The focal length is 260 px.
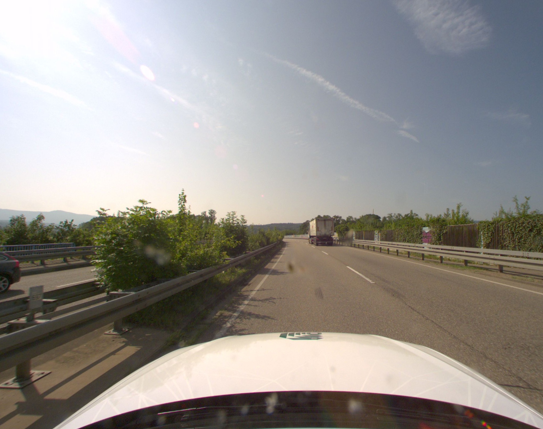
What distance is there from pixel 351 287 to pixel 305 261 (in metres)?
7.50

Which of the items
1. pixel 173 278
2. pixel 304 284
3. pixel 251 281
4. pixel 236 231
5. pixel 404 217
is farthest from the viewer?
pixel 404 217

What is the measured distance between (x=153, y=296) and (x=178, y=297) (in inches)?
48.4

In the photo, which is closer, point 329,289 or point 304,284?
point 329,289

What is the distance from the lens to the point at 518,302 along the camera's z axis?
16.0 ft

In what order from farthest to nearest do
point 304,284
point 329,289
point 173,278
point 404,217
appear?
point 404,217 > point 304,284 > point 329,289 > point 173,278

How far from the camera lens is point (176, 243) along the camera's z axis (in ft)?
19.1

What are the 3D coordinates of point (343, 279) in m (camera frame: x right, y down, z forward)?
(2.47, 2.21, 8.51)

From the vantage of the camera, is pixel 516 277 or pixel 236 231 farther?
pixel 236 231

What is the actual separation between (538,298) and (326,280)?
5356 mm

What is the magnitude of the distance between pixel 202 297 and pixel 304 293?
255 centimetres

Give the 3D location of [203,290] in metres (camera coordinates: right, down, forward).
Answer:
(-1.74, 1.97, 6.79)

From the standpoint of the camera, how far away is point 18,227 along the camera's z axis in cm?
2128

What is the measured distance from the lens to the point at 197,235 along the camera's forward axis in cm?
735

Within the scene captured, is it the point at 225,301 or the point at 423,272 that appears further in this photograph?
the point at 423,272

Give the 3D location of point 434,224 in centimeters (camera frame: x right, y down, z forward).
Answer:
(1207, 68, 1799)

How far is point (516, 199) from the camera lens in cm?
1110

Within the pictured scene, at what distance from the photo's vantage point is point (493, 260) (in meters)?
8.57

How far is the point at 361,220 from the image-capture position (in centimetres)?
4361

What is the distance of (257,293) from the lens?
7046mm

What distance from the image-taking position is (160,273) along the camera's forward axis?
5.48 meters

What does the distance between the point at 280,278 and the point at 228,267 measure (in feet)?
6.31

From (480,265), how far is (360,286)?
28.4ft
